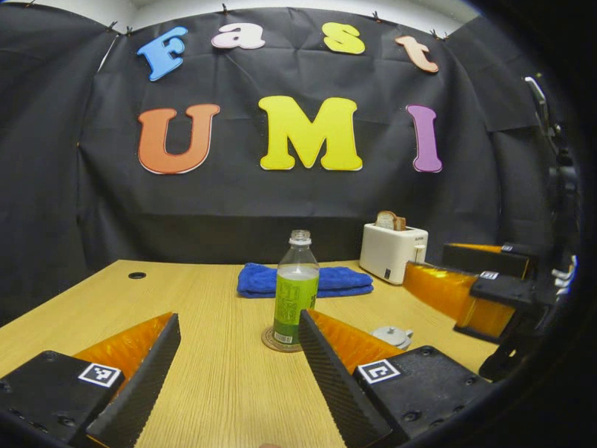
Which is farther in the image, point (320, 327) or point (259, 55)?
point (259, 55)

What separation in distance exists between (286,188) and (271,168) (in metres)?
0.083

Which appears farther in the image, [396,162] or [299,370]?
[396,162]

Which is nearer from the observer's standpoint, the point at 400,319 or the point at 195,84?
the point at 400,319

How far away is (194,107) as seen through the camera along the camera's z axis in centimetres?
66.3

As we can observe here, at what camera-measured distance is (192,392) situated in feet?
0.620

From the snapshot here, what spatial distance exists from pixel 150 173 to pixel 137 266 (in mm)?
349

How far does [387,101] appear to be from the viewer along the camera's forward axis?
30.35 inches

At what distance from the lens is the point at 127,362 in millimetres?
67

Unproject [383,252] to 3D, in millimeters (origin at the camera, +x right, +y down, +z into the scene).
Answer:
(235, 86, 613)

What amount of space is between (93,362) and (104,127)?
0.934 meters

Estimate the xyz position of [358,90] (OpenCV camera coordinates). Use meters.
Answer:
(0.263, -0.551, 0.746)

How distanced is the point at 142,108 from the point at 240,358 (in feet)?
2.996

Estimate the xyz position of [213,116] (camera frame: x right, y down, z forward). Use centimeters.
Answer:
(-26.0, -40.8, 67.7)

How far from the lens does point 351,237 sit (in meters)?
0.770

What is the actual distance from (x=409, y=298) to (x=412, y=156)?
0.566 meters

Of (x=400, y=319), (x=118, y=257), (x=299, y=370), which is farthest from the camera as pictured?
(x=118, y=257)

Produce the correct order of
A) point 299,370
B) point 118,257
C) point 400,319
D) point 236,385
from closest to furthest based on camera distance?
point 236,385, point 299,370, point 400,319, point 118,257

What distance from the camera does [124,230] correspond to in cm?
63.7

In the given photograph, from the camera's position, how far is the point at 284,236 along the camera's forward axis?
0.726m

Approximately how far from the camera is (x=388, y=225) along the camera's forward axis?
0.650m

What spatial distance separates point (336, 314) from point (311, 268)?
0.202 m

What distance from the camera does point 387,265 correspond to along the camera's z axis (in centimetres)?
59.3
